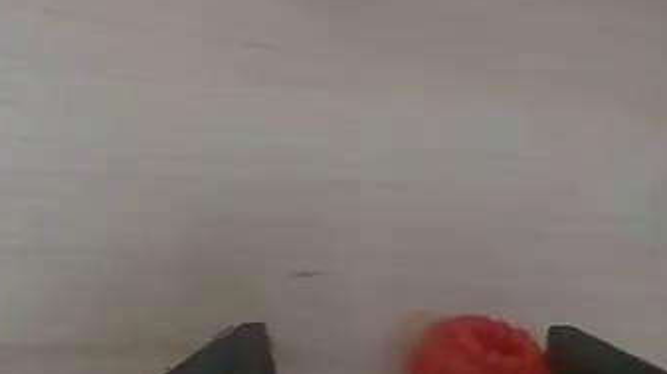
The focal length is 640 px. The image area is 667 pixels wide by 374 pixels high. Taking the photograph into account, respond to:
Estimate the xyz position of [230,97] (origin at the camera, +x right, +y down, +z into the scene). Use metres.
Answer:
(-0.018, -0.016, 0.120)

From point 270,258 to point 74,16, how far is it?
2.15 inches

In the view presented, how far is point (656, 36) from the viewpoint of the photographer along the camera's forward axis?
133 mm

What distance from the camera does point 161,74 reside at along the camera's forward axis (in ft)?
0.39

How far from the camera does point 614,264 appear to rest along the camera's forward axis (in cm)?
12.5

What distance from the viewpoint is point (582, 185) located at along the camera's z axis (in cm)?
12.6

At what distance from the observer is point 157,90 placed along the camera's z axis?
4.65 inches

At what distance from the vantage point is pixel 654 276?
0.13 metres

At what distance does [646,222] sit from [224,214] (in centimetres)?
8.4

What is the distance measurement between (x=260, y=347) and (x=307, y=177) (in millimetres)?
36

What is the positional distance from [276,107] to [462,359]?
0.184 feet

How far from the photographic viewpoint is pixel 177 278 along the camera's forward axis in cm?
11.4

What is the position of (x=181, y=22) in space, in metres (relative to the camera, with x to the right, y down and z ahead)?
(-0.027, -0.029, 0.121)

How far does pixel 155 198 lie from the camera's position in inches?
4.54

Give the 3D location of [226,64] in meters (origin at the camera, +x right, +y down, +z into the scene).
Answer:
(-0.019, -0.022, 0.121)

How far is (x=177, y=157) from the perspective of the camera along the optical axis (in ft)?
0.38

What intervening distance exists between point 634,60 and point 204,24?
0.281ft
